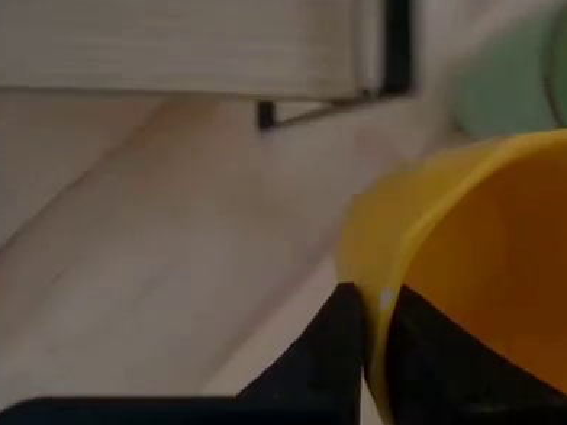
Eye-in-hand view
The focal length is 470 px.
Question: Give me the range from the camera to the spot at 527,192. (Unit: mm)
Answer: 138mm

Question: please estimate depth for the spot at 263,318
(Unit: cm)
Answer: 30.3cm

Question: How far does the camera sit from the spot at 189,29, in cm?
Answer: 12.7cm

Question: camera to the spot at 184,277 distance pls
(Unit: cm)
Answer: 28.6cm

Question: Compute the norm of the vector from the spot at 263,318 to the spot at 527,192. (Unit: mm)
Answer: 201mm

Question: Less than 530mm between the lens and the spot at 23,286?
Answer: yep

